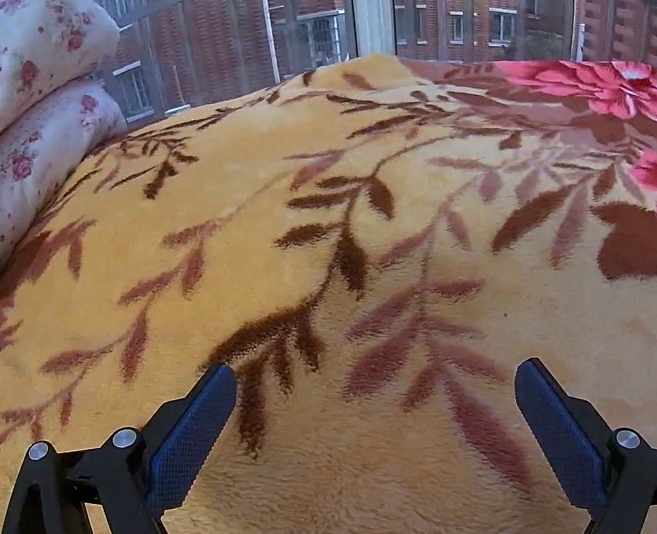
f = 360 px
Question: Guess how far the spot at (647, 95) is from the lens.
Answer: About 35.7 cm

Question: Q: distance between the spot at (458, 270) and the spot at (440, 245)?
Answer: About 2.2 cm

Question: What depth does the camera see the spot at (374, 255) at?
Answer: About 20.4 cm

